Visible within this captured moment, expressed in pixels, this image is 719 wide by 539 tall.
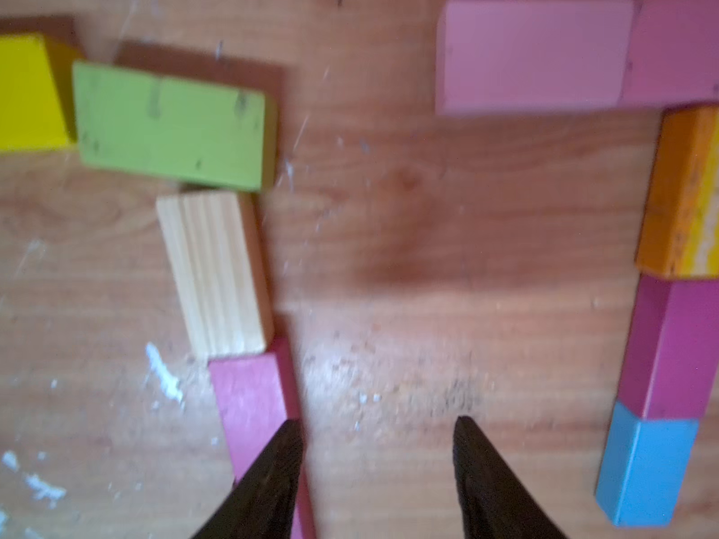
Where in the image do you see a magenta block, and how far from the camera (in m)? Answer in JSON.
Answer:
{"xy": [676, 344], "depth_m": 0.115}

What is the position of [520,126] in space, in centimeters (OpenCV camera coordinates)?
(6.2, -5.1, 11.1)

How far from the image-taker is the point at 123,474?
16.0 cm

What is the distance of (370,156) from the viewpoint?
118 mm

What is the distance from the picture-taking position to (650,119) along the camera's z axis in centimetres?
10.8

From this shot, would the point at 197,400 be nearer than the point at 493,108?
No

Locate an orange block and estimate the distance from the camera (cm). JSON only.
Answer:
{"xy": [704, 192], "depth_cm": 10.0}

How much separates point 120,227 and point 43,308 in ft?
0.167

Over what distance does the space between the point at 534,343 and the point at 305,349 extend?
10.4 cm

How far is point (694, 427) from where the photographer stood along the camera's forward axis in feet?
0.409

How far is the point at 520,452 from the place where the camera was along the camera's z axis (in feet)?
0.482

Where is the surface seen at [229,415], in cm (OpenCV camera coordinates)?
(-5.4, 5.7, 13.3)

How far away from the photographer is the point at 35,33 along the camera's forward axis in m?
0.114

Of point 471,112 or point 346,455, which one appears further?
point 346,455

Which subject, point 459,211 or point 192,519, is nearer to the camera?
point 459,211

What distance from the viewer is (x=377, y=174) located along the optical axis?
0.119 m

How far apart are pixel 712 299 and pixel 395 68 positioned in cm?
15.0

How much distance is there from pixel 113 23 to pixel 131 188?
0.053 meters

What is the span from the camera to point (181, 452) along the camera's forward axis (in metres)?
0.156
